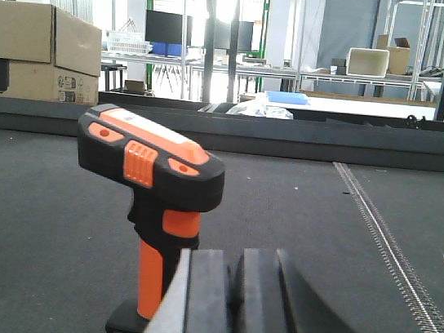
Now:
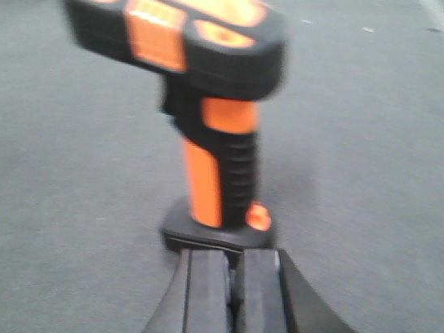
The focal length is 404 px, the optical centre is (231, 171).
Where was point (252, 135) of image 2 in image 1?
[196, 239]
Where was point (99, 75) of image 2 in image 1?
[65, 203]
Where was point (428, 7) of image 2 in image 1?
[342, 177]
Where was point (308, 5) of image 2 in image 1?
[250, 166]
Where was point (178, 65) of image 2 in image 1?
[148, 181]
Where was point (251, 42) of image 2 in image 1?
[201, 173]
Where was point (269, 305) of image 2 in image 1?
moved
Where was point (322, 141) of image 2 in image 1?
hidden
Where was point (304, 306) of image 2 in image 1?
on the gripper
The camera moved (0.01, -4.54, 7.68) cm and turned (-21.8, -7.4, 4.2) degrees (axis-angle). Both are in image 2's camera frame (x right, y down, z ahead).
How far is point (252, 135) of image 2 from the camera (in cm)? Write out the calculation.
Match in image 1: (196, 239)
Lens distortion: small
With the camera's turn undone = (196, 239) rotated by (21.8, 7.4, -4.2) degrees = (248, 84)
Shift in y = 84 - 135 = -51 px
Pixels from centre = 84 - 171 = -87 px
Depth = (focal length * move down - pixels from centre * move ahead) / shift = (404 * (-4.54) - (-87) * 7.68) / (-51) = (-1834.16 - (-668.16)) / (-51) = -1166 / (-51) = 22.9 cm
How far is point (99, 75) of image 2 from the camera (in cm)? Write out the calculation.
Match in image 1: (65, 203)
Lens distortion: small
With the camera's turn undone = (65, 203) rotated by (21.8, 7.4, -4.2) degrees = (116, 58)
Shift in x = 116 - 99 = 17 px
Pixels from centre = 116 - 231 = -115 px
Depth = (focal length * move right - pixels from centre * move ahead) / shift = (404 * 0.01 - (-115) * 7.68) / 17 = (4.04 - (-883.2)) / 17 = 887.24 / 17 = 52.2 cm
